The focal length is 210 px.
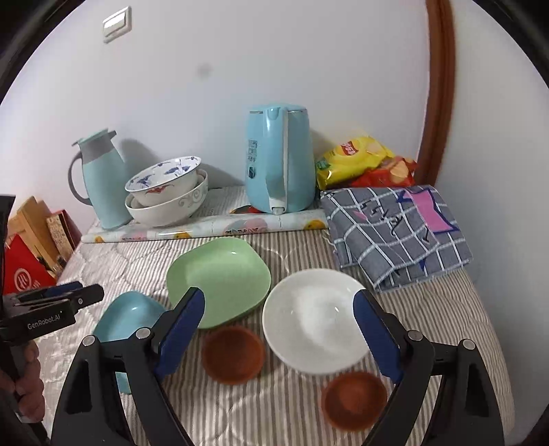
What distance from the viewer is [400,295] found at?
10.70 inches

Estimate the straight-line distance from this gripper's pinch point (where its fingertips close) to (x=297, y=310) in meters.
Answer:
0.128

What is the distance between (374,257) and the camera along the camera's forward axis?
0.850 ft

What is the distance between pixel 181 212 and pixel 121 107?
14.03 inches

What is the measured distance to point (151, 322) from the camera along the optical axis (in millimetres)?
238

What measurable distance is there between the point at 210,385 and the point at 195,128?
50.2 centimetres

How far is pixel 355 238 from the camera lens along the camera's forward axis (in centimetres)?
28.6

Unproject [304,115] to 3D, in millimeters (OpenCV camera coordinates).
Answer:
(45, -208, 327)

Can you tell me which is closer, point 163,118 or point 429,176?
point 163,118

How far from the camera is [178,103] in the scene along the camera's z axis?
0.383 meters

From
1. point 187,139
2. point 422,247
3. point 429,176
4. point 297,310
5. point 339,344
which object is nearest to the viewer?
point 339,344

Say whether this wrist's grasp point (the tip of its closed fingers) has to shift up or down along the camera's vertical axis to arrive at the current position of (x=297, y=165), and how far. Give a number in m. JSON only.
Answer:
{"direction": "up", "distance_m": 0.156}

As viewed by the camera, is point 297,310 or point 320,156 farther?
point 320,156

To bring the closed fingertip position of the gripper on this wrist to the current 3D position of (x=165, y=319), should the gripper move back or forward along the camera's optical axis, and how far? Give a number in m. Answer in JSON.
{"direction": "back", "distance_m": 0.053}

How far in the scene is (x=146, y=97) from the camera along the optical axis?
35.4 cm

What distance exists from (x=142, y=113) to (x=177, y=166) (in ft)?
0.578

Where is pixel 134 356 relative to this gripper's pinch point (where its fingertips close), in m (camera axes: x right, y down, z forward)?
(-0.053, 0.008, -0.077)

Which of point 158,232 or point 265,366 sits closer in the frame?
point 265,366

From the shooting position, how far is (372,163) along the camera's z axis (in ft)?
1.283

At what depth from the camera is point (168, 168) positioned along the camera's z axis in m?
0.457

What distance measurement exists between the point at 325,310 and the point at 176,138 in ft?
1.600

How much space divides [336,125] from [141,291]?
1.764ft

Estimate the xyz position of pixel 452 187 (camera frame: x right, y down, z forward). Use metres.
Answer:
(0.467, -0.124, 0.418)

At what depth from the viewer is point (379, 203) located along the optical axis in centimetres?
33.3

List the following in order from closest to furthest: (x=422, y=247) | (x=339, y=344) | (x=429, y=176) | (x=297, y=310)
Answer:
1. (x=339, y=344)
2. (x=297, y=310)
3. (x=422, y=247)
4. (x=429, y=176)

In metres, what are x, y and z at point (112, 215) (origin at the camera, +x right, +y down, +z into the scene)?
(-0.404, -0.044, 0.395)

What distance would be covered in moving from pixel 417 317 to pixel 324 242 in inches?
7.95
